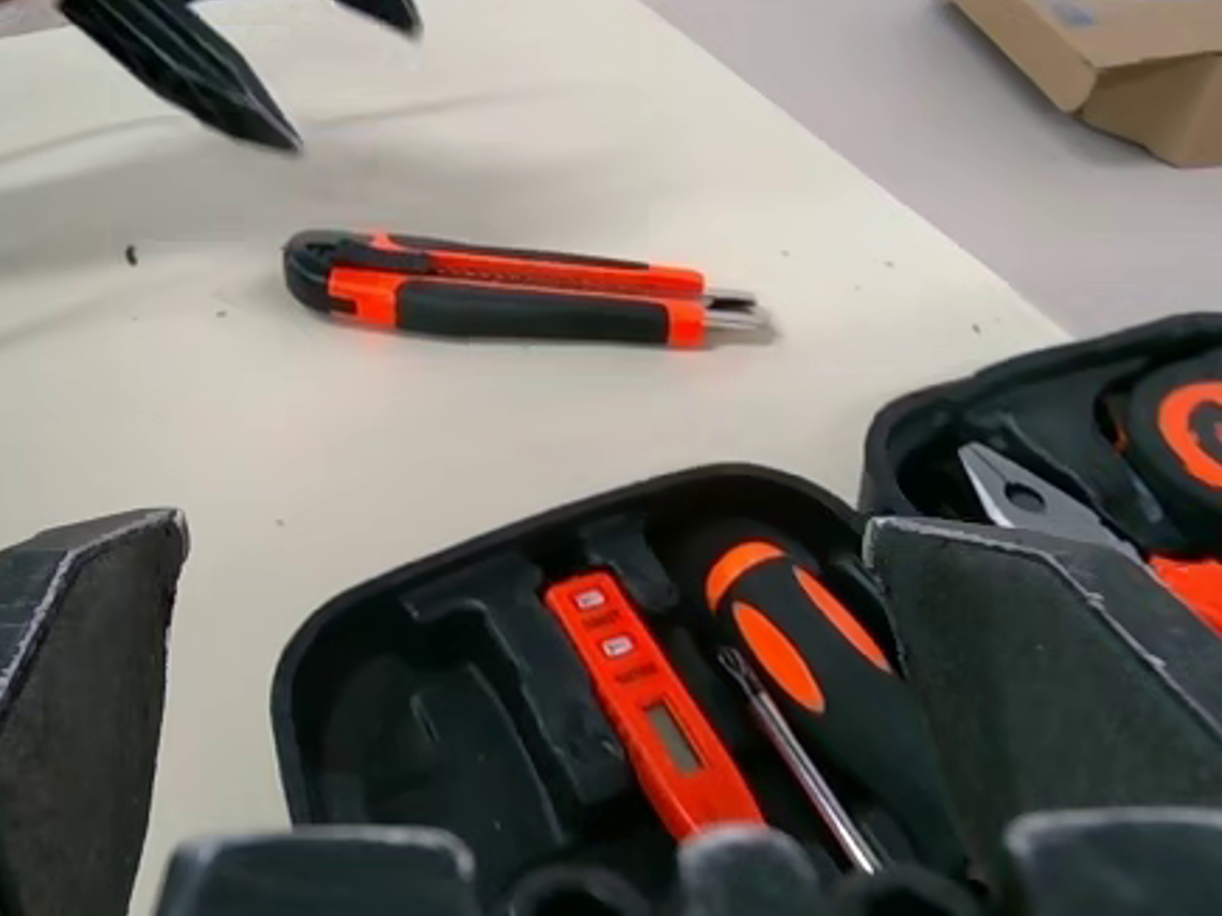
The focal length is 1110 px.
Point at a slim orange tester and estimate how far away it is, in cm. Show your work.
Position in the image: (653, 703)
Edges: (615, 727), (686, 686)
Span in pixels = sqrt((686 - 615)^2 + (727 - 686)^2) = 82 px
Real span ≈ 1.8 cm
Depth = focal length * real span / span in pixels = 1110 * 1.8 / 82 = 24.4 cm
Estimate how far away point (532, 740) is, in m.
0.236
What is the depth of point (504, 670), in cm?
24.5
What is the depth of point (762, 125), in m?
0.434
